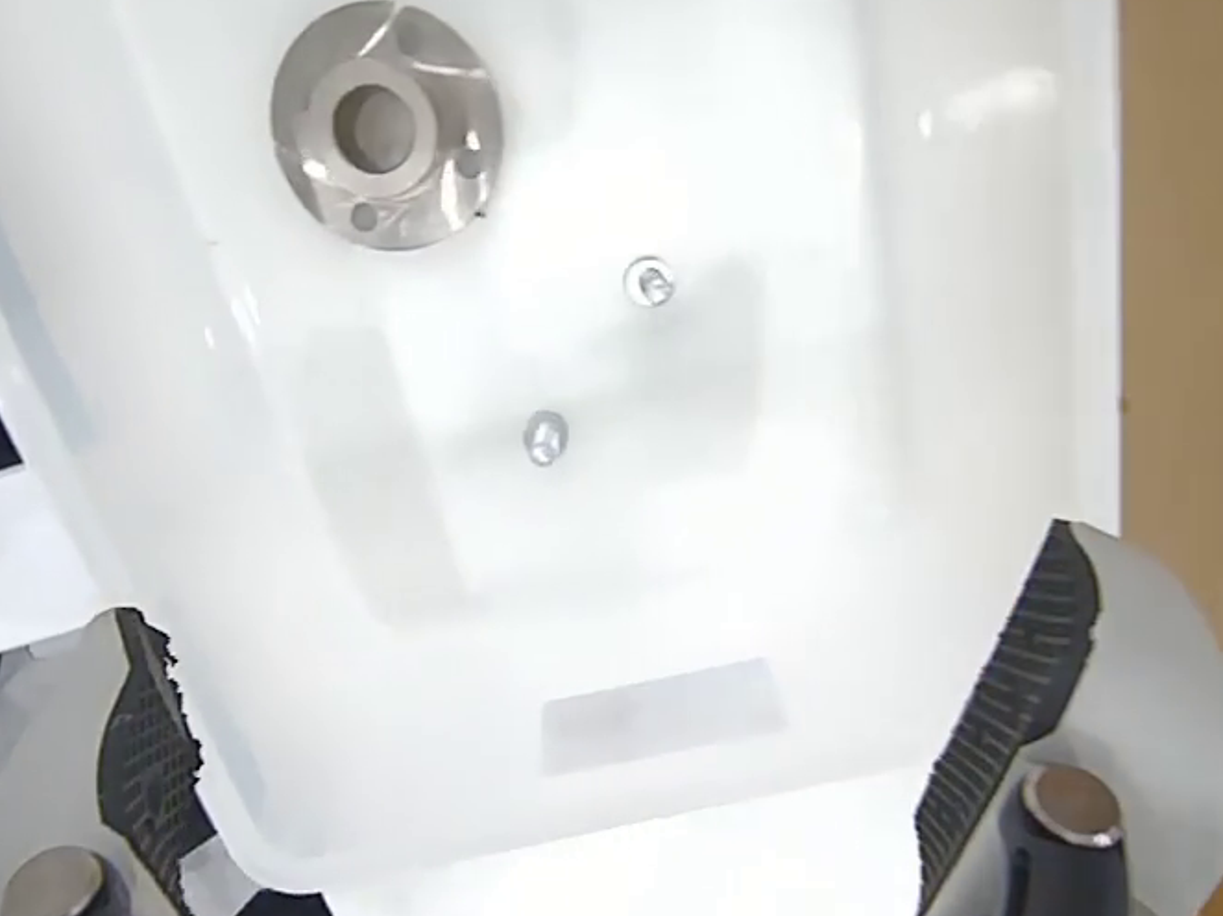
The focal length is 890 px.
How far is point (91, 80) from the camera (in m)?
0.21
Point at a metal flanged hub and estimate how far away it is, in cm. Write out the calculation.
Pixel: (383, 102)
Opposite edges: (387, 0), (387, 248)
Size in pixels = 248 - 0 = 248 px
Physical size ≈ 5.6 cm
Distance = focal length · physical size / size in pixels = 890 · 5.6 / 248 = 20.1 cm
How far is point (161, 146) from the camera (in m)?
0.22
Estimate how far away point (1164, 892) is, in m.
0.08
